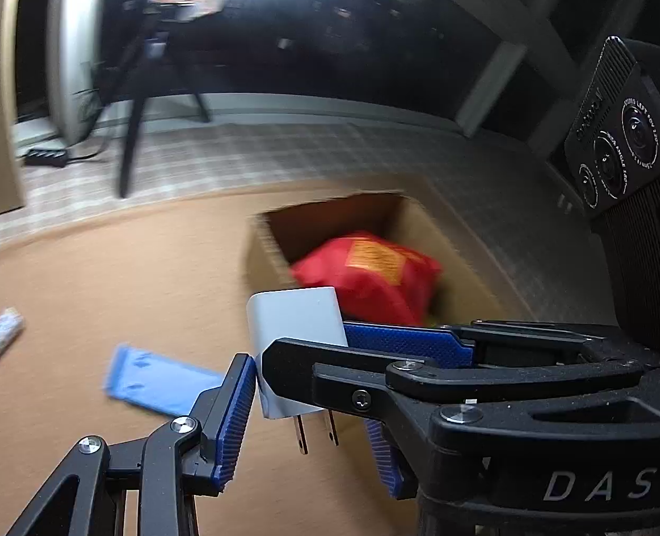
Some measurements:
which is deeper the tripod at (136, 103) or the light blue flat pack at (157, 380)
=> The tripod.
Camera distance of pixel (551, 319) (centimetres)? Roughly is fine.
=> 42 cm.
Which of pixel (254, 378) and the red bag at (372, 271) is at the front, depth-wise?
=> Pixel (254, 378).
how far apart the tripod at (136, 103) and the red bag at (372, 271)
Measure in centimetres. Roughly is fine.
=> 26 cm.
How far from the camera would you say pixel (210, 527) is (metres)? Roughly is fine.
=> 0.14 m.
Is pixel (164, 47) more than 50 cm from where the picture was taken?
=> Nope.
